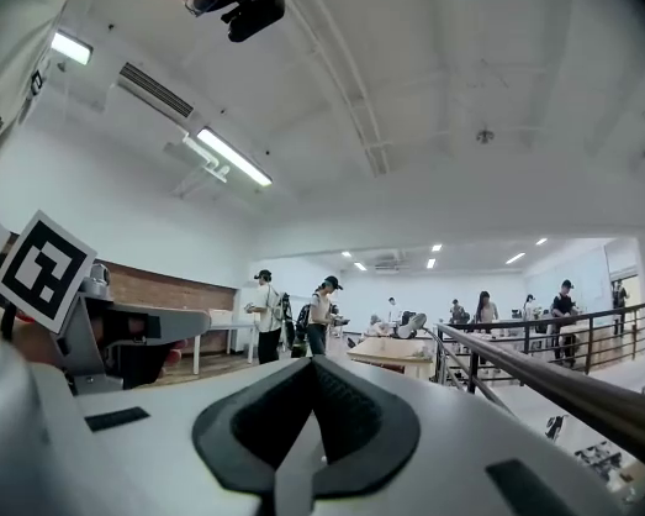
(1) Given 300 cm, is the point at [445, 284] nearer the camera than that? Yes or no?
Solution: no
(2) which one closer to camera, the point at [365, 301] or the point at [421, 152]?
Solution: The point at [421, 152] is in front.
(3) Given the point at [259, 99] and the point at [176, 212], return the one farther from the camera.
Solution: The point at [176, 212], I'd say.
